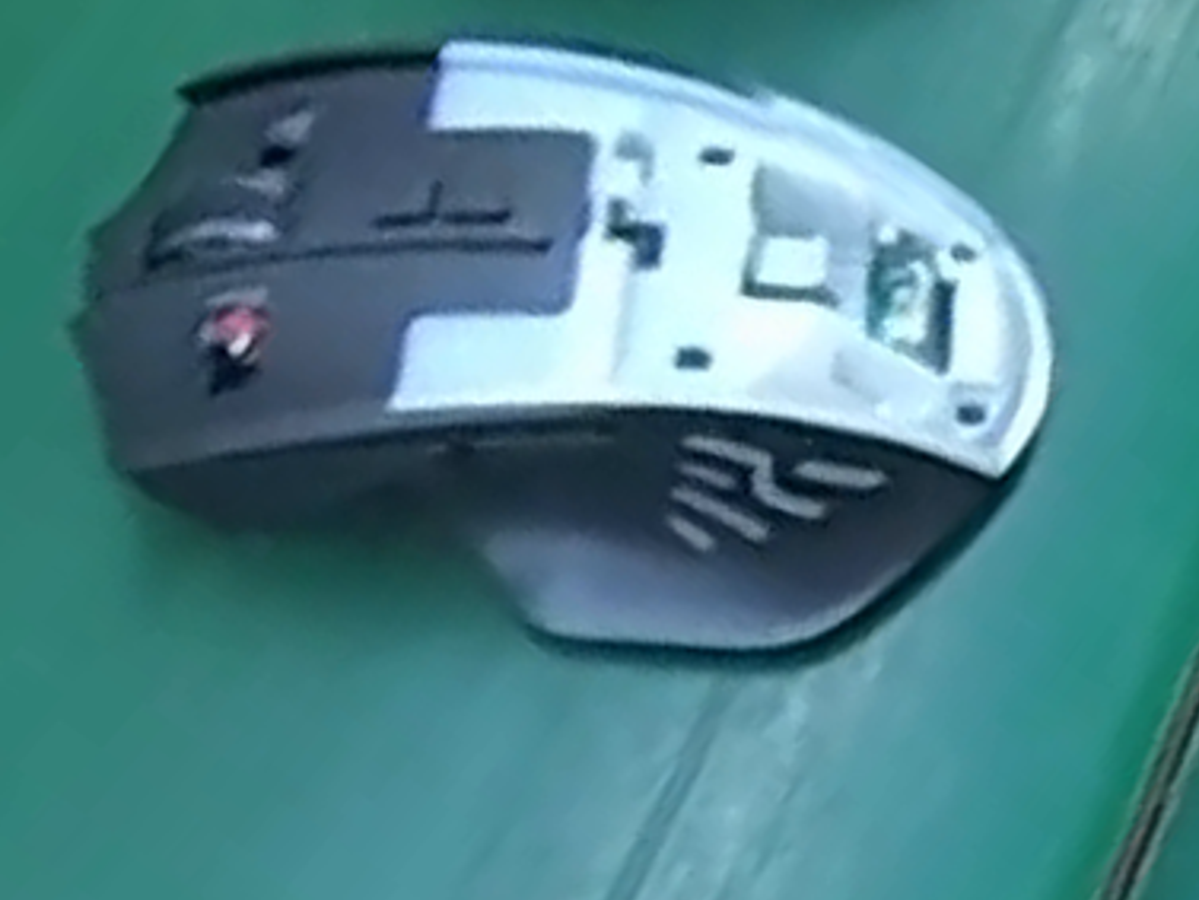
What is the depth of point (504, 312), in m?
0.265
